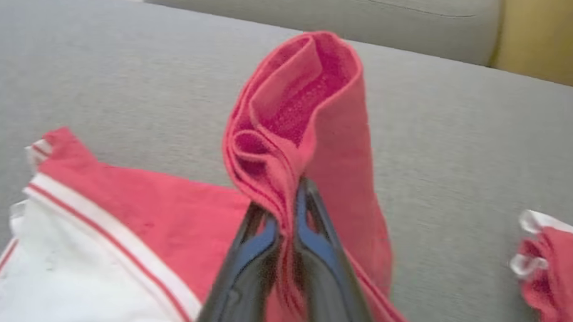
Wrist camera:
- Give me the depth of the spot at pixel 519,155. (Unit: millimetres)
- ~281 millimetres.
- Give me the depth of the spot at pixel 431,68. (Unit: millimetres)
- ~349 millimetres.
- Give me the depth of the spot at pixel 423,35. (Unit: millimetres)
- ~485 millimetres.
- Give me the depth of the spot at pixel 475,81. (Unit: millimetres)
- ~336 millimetres.
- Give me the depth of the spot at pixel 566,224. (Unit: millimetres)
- ~247 millimetres.
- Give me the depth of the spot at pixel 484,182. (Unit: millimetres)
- ~268 millimetres.
